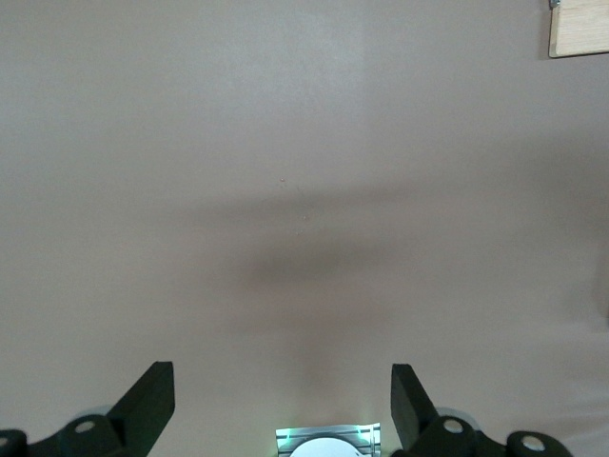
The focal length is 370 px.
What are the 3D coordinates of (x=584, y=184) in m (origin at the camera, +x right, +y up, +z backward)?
(0.424, 0.074, -0.559)

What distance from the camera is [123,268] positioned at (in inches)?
23.37

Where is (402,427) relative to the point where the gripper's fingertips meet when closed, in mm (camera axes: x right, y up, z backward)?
(44, -6, 36)

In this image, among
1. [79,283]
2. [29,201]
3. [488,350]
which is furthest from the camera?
[488,350]

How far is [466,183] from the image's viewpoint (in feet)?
1.83

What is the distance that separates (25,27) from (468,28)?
591mm

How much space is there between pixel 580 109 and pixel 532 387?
0.48 metres

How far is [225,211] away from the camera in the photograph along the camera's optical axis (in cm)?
56.7

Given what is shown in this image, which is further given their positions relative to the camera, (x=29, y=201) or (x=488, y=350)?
(x=488, y=350)

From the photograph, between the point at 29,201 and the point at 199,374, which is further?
the point at 199,374

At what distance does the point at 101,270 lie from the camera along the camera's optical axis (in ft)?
1.95

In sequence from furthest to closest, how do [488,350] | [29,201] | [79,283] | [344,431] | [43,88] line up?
1. [344,431]
2. [488,350]
3. [79,283]
4. [29,201]
5. [43,88]

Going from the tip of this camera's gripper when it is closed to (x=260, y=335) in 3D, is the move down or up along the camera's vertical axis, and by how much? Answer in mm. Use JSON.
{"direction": "down", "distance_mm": 115}

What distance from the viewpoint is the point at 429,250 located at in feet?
1.94

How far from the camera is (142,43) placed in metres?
0.49

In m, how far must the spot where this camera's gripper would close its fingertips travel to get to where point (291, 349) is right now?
0.50

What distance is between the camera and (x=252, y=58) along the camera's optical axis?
0.50 meters

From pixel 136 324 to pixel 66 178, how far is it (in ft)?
0.85

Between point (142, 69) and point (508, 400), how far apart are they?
82.8 cm

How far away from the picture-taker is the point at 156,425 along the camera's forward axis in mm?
132

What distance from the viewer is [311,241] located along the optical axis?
58.3 centimetres

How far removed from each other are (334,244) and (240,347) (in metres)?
0.25

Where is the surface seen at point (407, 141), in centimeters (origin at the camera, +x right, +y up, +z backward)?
(14.6, 13.3, -53.7)

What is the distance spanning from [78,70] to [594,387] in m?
1.00

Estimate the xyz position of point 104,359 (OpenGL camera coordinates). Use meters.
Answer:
(-0.359, -0.224, -0.646)

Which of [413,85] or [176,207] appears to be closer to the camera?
[413,85]

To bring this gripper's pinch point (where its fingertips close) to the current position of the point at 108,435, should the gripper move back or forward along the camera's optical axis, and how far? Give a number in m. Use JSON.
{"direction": "back", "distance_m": 0.064}
